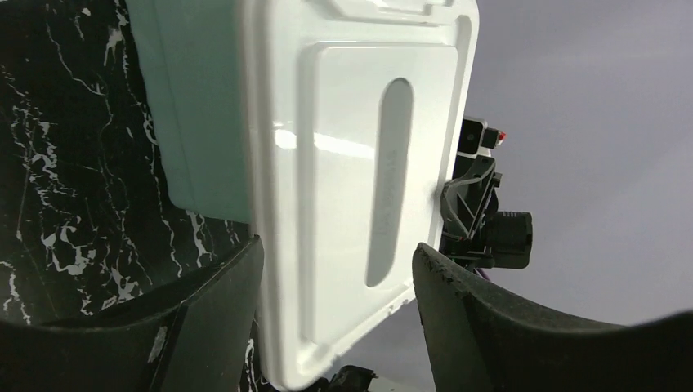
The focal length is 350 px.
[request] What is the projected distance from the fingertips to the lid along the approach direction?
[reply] 105 millimetres.
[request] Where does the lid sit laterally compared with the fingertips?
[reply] Right: 14 millimetres.
